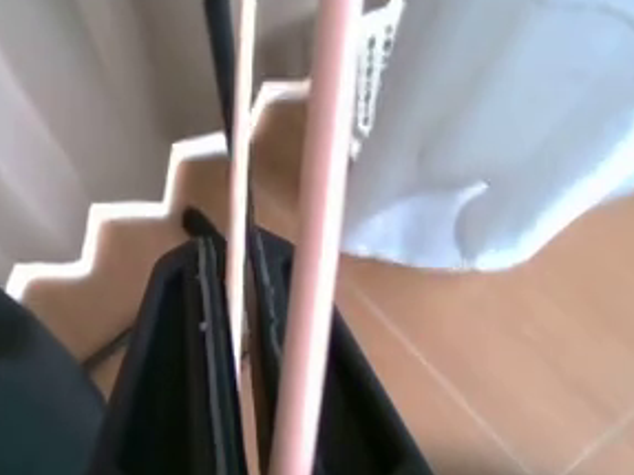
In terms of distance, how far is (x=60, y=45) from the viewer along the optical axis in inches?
35.60

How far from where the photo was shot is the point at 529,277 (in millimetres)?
1337

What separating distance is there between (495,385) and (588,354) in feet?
0.530

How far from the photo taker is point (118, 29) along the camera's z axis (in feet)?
3.132

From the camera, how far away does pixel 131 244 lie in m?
1.332

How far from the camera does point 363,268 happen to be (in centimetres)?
132.4

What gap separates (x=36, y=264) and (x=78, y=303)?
0.349 ft

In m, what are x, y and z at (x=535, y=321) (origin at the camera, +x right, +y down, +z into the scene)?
(0.361, 0.145, 1.303)

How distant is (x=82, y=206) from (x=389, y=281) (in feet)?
1.846

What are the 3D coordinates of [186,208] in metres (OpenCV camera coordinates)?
(-0.246, -0.055, 1.353)

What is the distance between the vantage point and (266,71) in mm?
1369

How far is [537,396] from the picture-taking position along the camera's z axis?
123.9cm

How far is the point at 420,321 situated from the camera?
1293 millimetres

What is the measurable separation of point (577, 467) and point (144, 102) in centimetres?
87.9

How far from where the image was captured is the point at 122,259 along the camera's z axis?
1318 millimetres

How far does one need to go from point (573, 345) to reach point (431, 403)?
0.255 meters

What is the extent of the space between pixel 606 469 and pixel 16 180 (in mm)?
996

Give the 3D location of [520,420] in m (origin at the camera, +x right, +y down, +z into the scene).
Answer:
(0.320, 0.297, 1.220)
